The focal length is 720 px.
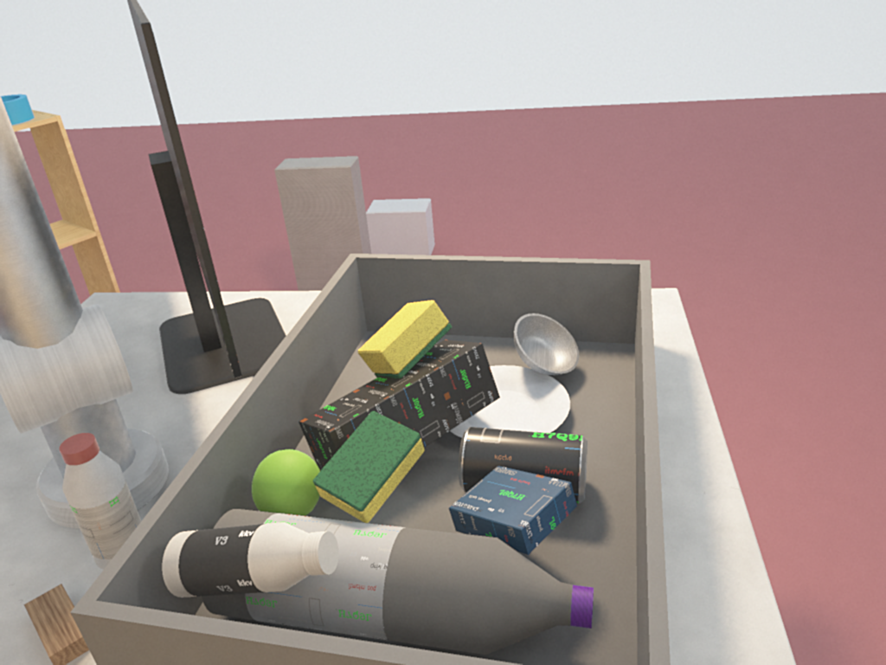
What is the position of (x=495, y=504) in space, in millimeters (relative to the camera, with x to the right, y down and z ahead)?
(45, 147, 621)

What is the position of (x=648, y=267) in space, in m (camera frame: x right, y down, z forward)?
(0.255, -0.081, 0.896)

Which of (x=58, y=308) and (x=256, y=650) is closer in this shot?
(x=256, y=650)

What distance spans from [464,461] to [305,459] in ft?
0.500

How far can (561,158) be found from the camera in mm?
3855

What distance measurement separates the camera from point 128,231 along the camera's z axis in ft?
11.115

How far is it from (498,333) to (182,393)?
42.9 centimetres

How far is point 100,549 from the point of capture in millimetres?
677

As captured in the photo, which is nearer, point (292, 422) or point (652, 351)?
point (652, 351)

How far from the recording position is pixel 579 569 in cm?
64.7

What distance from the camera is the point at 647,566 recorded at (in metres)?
0.498

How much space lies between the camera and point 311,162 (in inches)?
81.65

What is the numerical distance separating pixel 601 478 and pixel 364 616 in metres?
0.301

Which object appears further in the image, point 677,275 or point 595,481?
point 677,275

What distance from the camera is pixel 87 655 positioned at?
611mm

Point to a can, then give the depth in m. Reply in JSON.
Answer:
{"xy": [523, 455], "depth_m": 0.694}

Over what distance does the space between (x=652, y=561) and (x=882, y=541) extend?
1.269m

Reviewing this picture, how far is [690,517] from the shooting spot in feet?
2.278

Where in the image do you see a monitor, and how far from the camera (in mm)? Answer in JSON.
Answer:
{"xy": [245, 317], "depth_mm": 1099}
